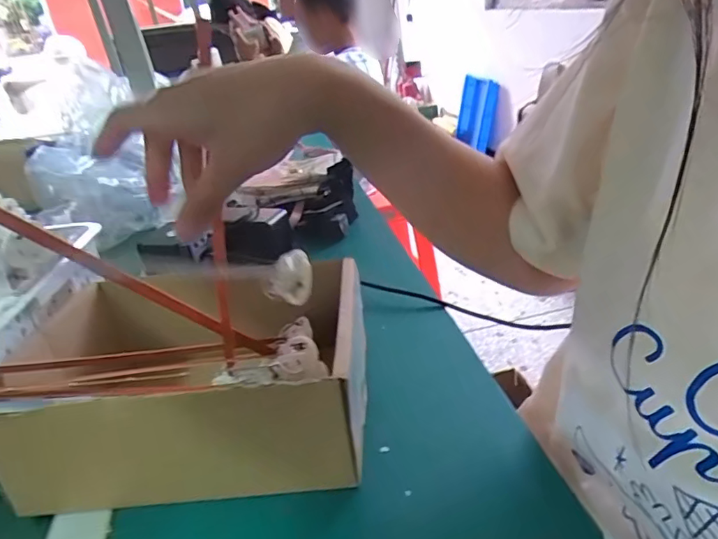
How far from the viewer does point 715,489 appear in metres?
0.20

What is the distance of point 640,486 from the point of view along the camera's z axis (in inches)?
10.07

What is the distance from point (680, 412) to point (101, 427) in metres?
0.32

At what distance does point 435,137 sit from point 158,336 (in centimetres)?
32.6

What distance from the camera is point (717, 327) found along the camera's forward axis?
0.19 m

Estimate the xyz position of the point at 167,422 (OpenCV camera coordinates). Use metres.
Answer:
(-0.118, 0.095, 0.336)

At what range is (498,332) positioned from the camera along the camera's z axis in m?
1.75

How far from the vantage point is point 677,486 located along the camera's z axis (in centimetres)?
22.3

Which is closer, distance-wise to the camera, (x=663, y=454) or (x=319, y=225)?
(x=663, y=454)

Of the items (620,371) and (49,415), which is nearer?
(620,371)

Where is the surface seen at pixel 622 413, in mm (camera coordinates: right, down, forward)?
(132, 72, 253)

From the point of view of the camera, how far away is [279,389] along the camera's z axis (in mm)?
323

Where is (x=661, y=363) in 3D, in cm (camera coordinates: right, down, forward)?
(13.2, 4.1, 22.0)

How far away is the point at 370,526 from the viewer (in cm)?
35.2

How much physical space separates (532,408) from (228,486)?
0.24m

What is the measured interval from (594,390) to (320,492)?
20.0cm

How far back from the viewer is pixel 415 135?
31.5 centimetres

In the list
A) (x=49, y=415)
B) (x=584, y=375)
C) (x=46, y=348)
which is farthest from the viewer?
(x=46, y=348)

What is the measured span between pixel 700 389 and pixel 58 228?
57.4 cm

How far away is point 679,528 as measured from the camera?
236 millimetres

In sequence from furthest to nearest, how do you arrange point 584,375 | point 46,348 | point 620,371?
point 46,348 > point 584,375 > point 620,371

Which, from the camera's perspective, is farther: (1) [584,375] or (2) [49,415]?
(2) [49,415]
